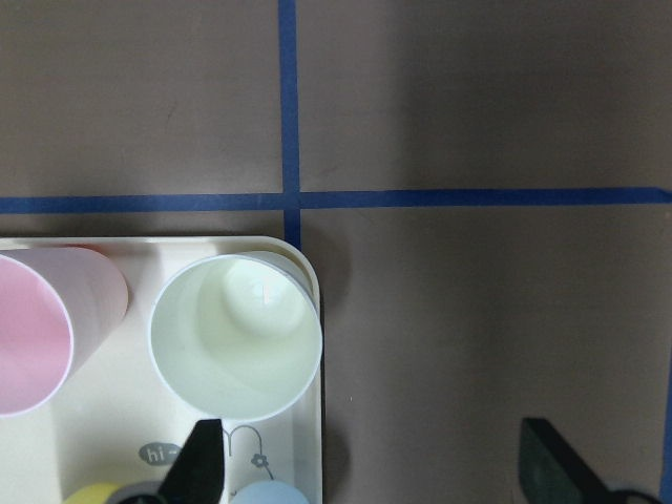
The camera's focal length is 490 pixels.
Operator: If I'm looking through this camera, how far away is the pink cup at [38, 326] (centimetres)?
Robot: ~27.9 cm
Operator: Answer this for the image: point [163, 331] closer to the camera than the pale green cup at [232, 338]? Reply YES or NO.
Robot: YES
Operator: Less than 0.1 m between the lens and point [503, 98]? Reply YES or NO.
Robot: NO
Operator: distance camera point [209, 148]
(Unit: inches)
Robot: ~11.3 in
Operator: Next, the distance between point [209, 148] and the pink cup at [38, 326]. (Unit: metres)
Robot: ~0.142 m
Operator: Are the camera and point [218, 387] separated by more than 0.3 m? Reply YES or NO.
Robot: NO
